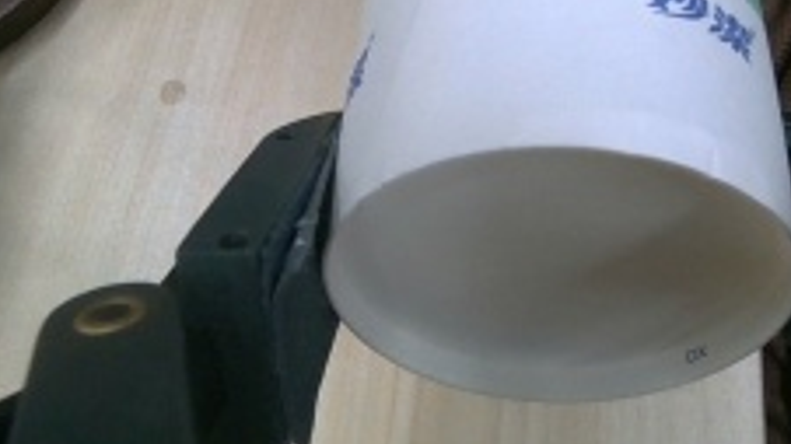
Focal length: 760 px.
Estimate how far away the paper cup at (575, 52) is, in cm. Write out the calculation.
True size ≈ 4.4 cm
Edges: (358, 52), (768, 52)
Apparent size = 768 - 358 = 410 px
Distance = focal length × true size / apparent size = 760 × 4.4 / 410 = 8.2 cm
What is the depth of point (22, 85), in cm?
18.0
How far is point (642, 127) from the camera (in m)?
0.07
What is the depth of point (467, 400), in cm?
16.8
